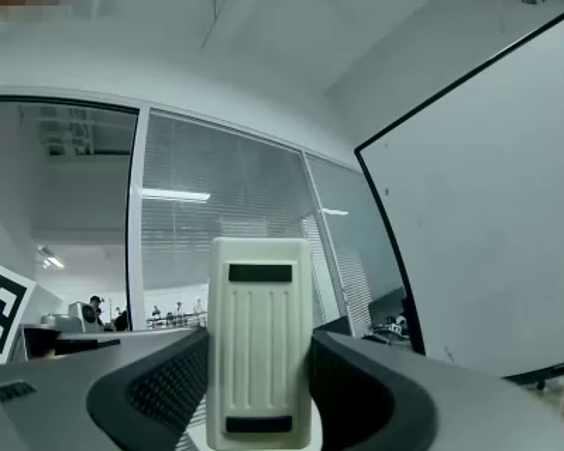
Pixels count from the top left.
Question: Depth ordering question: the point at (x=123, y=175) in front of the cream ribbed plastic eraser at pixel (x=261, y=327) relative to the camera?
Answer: no

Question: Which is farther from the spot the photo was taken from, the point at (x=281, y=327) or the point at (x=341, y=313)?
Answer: point at (x=341, y=313)

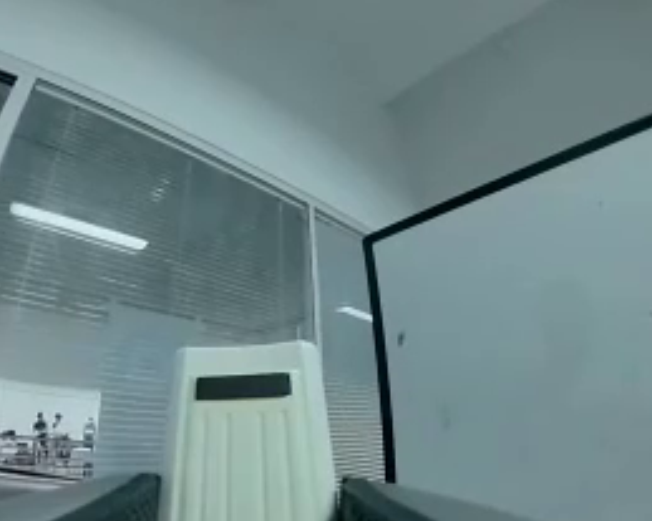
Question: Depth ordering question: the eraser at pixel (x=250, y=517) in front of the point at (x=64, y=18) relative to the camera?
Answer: yes

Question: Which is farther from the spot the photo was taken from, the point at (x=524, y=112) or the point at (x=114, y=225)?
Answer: point at (x=524, y=112)

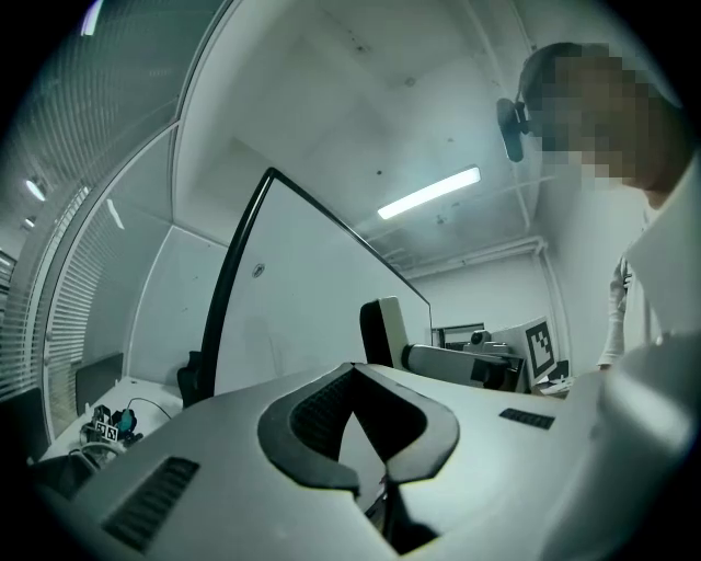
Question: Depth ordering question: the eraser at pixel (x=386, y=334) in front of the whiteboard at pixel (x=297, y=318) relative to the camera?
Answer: yes

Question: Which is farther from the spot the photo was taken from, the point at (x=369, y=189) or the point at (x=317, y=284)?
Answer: point at (x=369, y=189)

